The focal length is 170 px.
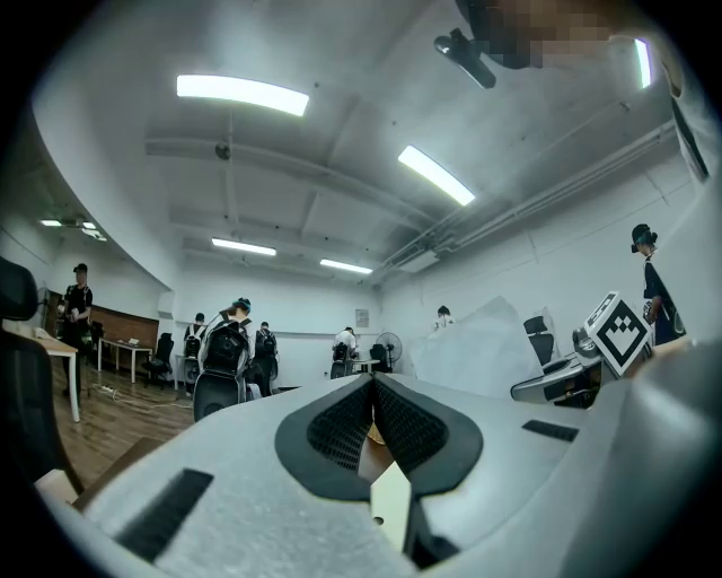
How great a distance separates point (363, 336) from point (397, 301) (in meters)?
1.468

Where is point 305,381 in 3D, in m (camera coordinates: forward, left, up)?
(3.951, 1.577, -2.372)

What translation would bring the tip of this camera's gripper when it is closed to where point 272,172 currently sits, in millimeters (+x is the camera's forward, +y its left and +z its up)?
(1816, 1313, 1678)

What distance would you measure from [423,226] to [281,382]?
486.4 cm

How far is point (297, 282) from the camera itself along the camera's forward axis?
4.459 m

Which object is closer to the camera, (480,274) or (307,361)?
(480,274)

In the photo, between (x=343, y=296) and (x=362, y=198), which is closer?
(x=362, y=198)

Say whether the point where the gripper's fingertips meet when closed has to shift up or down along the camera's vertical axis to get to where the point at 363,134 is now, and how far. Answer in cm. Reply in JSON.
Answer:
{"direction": "up", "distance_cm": 208.7}

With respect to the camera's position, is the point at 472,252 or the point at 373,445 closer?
the point at 373,445

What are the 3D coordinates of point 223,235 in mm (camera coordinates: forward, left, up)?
(2772, 2867, 1081)

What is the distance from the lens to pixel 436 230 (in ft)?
9.699

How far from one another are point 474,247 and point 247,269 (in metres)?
5.349

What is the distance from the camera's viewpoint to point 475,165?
83.55 inches

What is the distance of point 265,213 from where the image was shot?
283.3 centimetres

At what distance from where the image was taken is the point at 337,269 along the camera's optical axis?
4.754m

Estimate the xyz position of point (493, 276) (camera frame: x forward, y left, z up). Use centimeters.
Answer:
(275.5, -236.3, 24.2)

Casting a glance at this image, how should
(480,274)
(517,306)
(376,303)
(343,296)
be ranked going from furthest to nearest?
(376,303), (343,296), (480,274), (517,306)

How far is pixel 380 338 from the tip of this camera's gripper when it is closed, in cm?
498.1

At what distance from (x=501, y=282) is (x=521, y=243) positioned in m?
0.798

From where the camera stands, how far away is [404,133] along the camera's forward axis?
1788 mm

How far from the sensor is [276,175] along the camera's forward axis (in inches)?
78.31

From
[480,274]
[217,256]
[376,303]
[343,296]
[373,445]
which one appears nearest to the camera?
[373,445]

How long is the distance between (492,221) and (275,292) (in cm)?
495.0

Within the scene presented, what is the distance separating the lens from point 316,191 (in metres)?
2.320

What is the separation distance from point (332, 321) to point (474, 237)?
3976 millimetres

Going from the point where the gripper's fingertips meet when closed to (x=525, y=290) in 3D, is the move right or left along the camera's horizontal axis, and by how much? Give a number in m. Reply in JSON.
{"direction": "right", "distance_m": 2.634}

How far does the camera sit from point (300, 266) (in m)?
4.222
